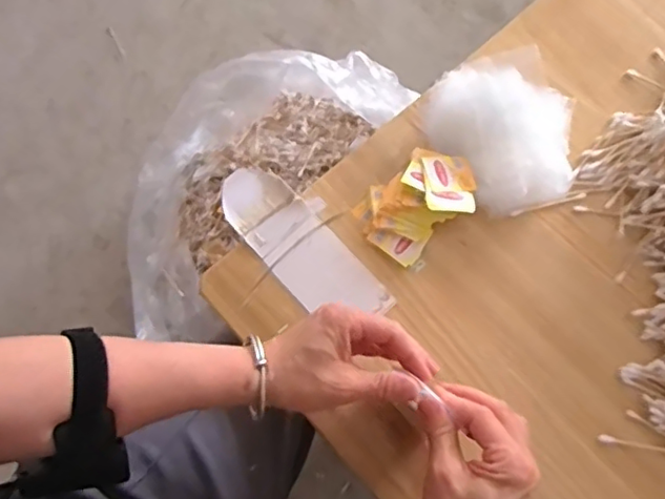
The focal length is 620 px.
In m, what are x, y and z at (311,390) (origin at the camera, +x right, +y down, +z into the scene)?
(-0.014, 0.092, 0.407)

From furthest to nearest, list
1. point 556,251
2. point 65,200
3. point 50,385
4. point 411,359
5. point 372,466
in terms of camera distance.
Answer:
1. point 65,200
2. point 556,251
3. point 372,466
4. point 411,359
5. point 50,385

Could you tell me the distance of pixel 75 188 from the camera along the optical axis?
3.675ft

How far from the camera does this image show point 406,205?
53.1 cm

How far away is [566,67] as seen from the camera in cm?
60.5

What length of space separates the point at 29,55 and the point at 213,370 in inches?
45.26

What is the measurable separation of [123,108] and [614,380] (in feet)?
3.182

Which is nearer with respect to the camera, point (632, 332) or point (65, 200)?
point (632, 332)

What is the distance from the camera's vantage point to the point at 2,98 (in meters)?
1.201

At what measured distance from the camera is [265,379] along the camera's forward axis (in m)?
0.406

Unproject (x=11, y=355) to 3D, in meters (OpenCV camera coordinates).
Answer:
(-0.188, 0.062, 0.357)

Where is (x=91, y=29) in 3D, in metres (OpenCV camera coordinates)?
(-0.502, -0.458, 1.272)

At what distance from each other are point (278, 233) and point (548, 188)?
226 mm

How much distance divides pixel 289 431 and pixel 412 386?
188 millimetres

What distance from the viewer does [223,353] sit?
1.343ft

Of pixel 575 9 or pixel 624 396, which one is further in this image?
pixel 575 9

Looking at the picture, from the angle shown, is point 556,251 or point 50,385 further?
point 556,251

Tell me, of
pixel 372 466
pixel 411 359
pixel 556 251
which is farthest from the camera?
pixel 556 251

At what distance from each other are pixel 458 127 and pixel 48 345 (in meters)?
0.373

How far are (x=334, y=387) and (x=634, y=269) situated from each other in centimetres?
28.7

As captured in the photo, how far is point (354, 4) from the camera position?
118.6 cm

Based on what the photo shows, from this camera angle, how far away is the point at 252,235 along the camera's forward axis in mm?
535

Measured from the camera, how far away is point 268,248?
533 mm
